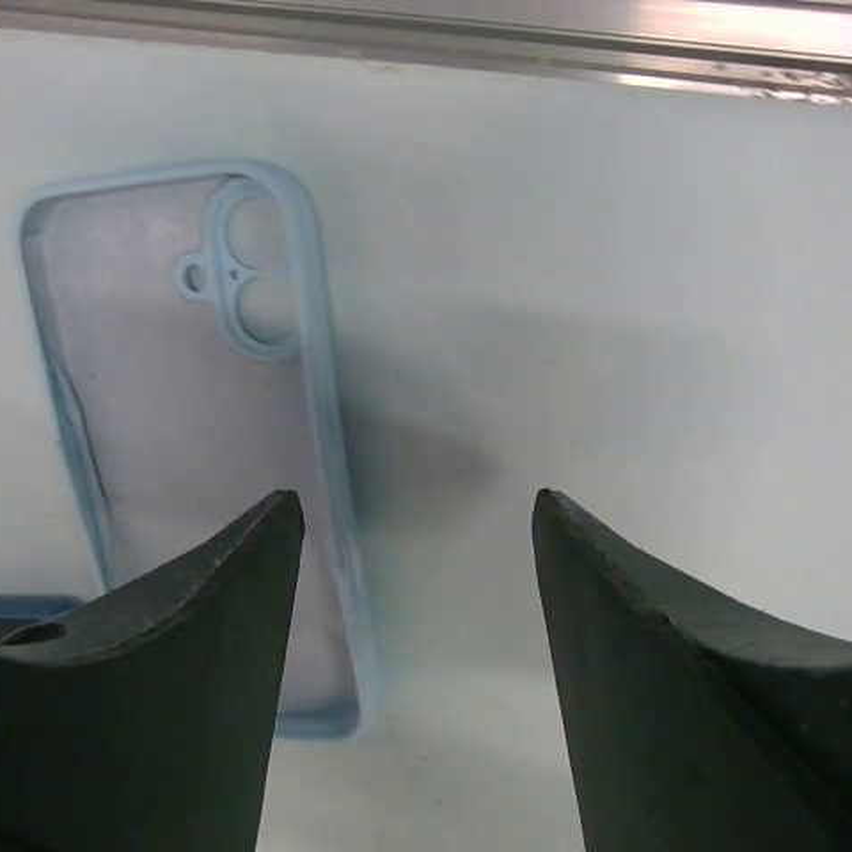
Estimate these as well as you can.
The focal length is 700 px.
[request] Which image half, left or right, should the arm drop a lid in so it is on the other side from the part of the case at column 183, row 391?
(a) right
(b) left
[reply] a
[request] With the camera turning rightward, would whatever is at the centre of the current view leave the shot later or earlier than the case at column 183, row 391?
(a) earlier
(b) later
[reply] b
